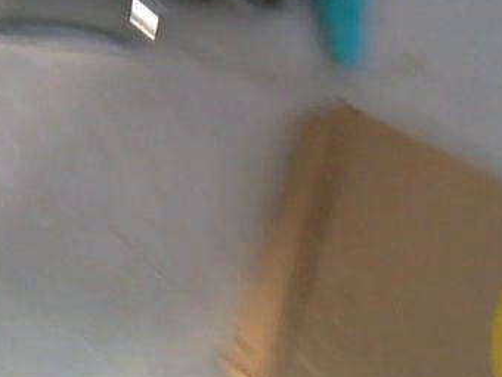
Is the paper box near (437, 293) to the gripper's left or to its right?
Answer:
right
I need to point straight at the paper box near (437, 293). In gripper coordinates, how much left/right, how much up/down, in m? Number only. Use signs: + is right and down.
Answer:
[0.139, 0.169]
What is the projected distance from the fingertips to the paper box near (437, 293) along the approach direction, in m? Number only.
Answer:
0.179
